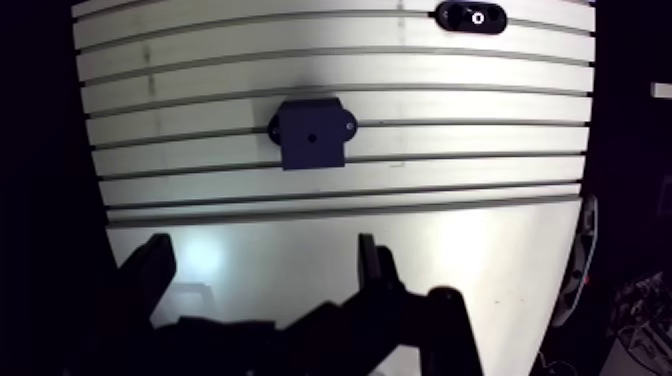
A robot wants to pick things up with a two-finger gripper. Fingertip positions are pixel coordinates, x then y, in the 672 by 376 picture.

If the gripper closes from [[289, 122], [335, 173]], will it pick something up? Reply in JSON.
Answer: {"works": false, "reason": "finger_hits_object"}

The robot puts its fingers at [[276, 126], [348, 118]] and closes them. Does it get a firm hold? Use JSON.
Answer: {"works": true}

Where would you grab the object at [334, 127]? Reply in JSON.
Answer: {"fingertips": [[275, 134], [348, 130]]}

